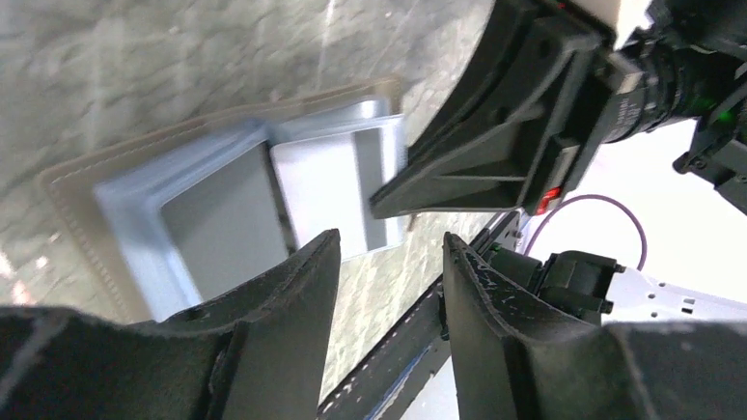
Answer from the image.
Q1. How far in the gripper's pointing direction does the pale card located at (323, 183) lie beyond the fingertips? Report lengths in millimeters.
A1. I'd say 49 millimeters.

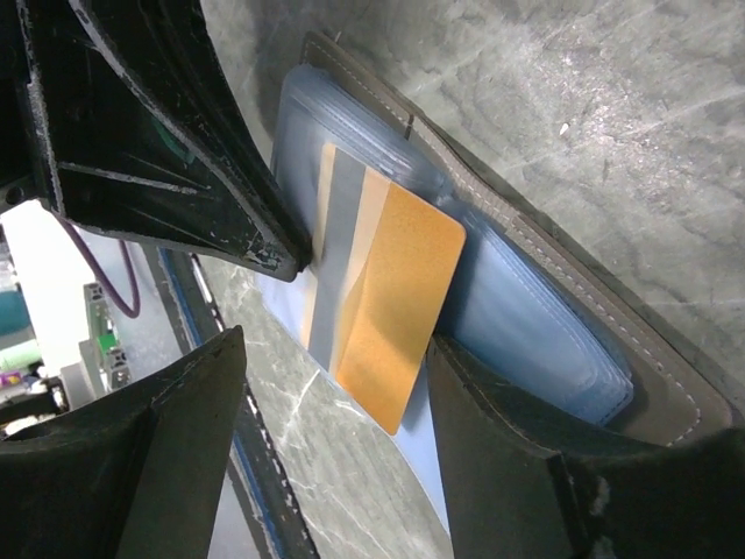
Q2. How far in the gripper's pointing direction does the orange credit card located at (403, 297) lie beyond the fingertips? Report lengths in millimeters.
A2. I'd say 7 millimeters.

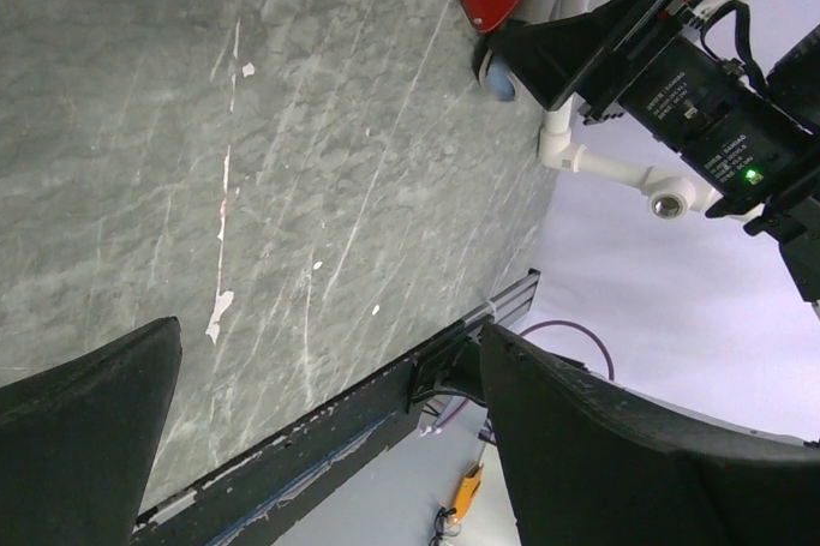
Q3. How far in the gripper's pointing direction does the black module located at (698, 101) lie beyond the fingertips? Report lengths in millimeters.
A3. I'd say 200 millimeters.

